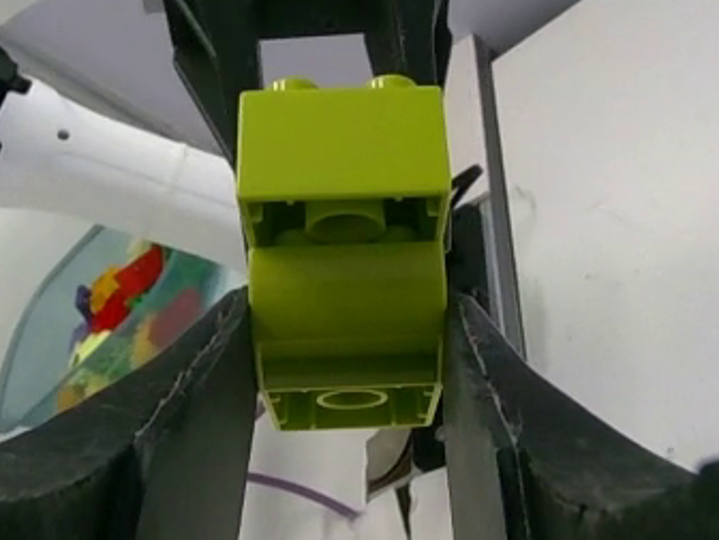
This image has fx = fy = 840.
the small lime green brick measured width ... 31 millimeters.
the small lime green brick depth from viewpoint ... 124 millimeters.
